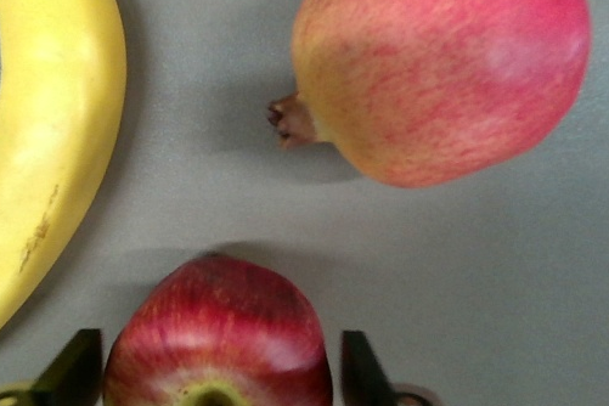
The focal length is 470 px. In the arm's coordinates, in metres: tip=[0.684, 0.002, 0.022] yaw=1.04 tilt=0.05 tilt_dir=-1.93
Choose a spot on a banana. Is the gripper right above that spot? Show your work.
Banana: pixel (29, 193)
Going straight down, the gripper lands at: (221, 362)
Gap right in the image: about -0.058 m
Gap up in the image: about 0.061 m
Image right, in the arm's axes = (cos(yaw), sin(yaw)) = (cos(1.04), sin(1.04)) = (0.506, 0.862)
Image up, in the arm's axes = (-sin(yaw), cos(yaw)) = (-0.862, 0.506)
Move = gap right * image right + gap up * image up = -0.058 * (0.506, 0.862) + 0.061 * (-0.862, 0.506) = (-0.082, -0.019) m
Goal = tip + move = (0.684, 0.002) + (-0.082, -0.019) = (0.602, -0.017) m
Length of the move = sqrt((-0.082)^2 + (-0.019)^2) = 0.084 m
Lined up (within 0.02 m)? 0.084 >= 0.02, so no
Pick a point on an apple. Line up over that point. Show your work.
Apple: pixel (218, 372)
Going straight down, the gripper lands at: (221, 362)
Gap right in the image: about 0.004 m
Gap up in the image: about 0.016 m (measured in the arm's xy plane; from this camera angle, the point appears below the landing spot)
Image right, in the arm's axes = (cos(yaw), sin(yaw)) = (cos(1.04), sin(1.04)) = (0.506, 0.862)
Image up, in the arm's axes = (-sin(yaw), cos(yaw)) = (-0.862, 0.506)
Move = gap right * image right + gap up * image up = 0.004 * (0.506, 0.862) + 0.016 * (-0.862, 0.506) = (-0.012, 0.012) m
Goal = tip + move = (0.684, 0.002) + (-0.012, 0.012) = (0.672, 0.014) m
Length of the move = sqrt((-0.012)^2 + 0.012^2) = 0.017 m
Lined up already (within 0.02 m)? 0.017 < 0.02, so yes
